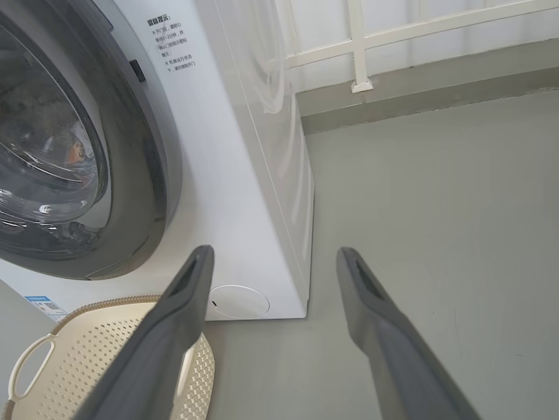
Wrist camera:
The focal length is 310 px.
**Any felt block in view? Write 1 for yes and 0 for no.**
0

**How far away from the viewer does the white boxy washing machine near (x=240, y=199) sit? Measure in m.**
0.355

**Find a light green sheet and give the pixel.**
not found

